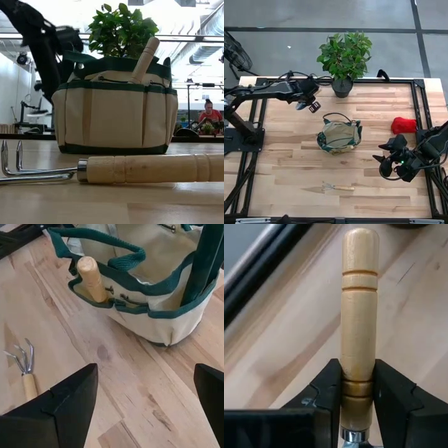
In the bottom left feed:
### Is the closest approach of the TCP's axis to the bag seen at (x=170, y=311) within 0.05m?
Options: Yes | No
Yes

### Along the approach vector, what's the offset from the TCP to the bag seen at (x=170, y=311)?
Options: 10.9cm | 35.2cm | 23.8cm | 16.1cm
10.9cm

